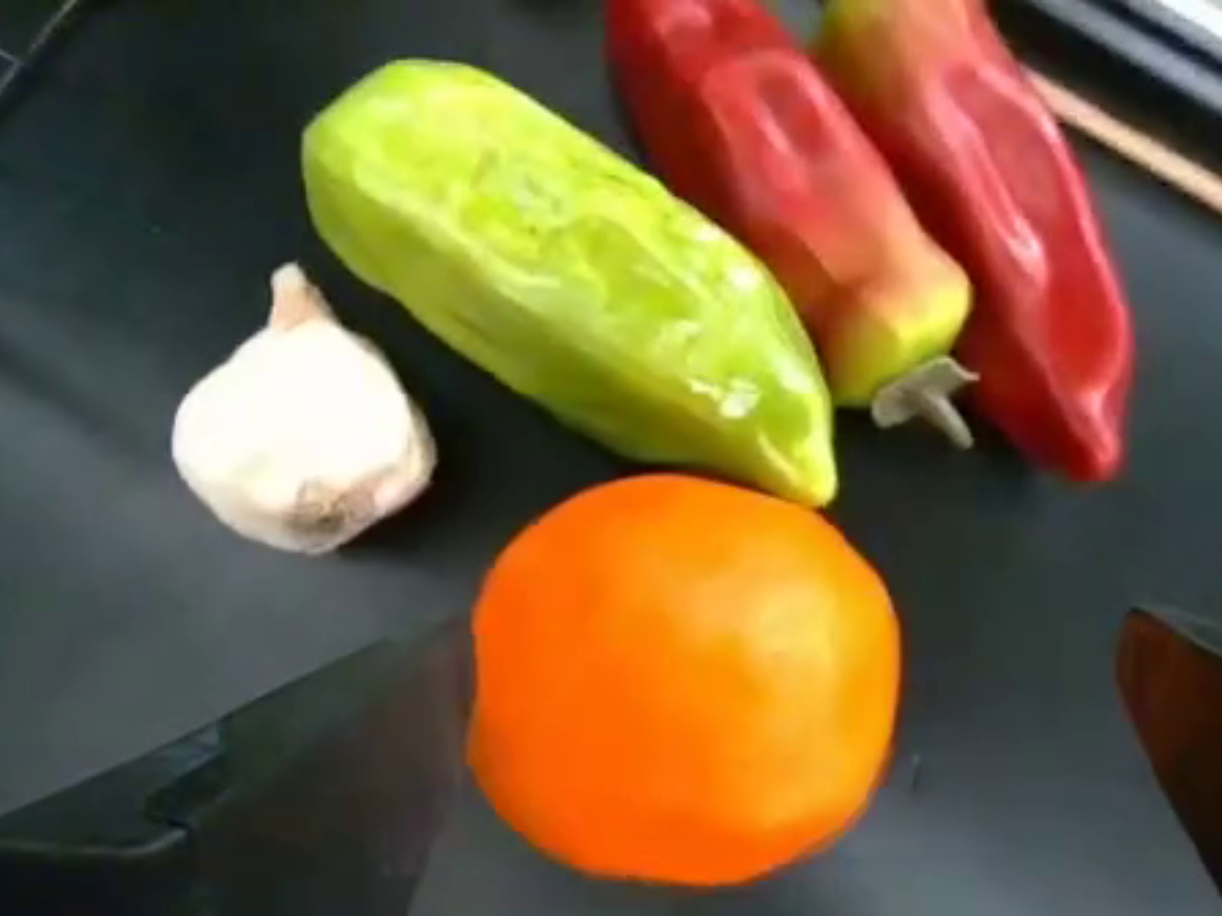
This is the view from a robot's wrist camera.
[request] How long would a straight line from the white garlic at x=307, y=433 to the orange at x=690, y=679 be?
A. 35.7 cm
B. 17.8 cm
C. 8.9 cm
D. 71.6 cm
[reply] C. 8.9 cm
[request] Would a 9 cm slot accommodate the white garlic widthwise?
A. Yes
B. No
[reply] A. Yes
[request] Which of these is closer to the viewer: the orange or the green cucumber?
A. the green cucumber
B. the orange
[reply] B. the orange
